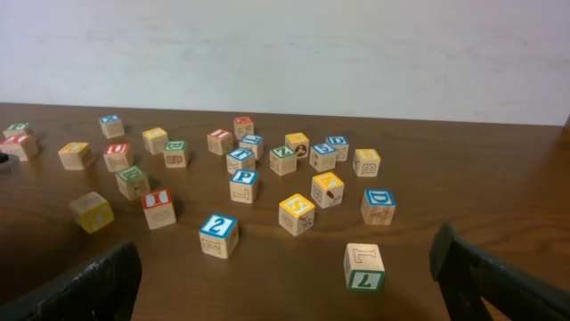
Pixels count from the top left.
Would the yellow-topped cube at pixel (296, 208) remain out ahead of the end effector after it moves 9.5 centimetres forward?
Yes.
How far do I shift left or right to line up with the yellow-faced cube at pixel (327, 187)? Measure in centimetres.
Probably 5.2 centimetres right.
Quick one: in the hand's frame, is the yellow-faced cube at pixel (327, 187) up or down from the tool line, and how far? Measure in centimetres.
For the arm to point straight at the yellow-faced cube at pixel (327, 187), its up/down shift in the tool frame is 10.3 centimetres down.
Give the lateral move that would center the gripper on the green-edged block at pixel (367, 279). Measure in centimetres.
7.5 centimetres right to line up with the green-edged block at pixel (367, 279).
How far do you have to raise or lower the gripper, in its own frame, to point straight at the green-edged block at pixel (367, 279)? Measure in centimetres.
For the arm to point straight at the green-edged block at pixel (367, 279), its up/down shift in the gripper's frame is 13.2 centimetres down.
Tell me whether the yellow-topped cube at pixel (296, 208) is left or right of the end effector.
Easy: right.
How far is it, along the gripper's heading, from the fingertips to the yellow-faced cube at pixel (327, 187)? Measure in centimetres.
Still 22.9 centimetres.
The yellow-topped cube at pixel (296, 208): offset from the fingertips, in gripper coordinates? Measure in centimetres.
Measured from the fingertips in gripper coordinates, the yellow-topped cube at pixel (296, 208) lies 1.4 centimetres right, 10.7 centimetres down and 19.1 centimetres forward.
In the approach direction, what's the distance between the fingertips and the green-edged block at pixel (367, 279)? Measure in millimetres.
Looks like 117 millimetres.
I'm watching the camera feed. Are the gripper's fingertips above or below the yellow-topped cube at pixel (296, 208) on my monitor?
The gripper's fingertips appear below the yellow-topped cube at pixel (296, 208) in the image.
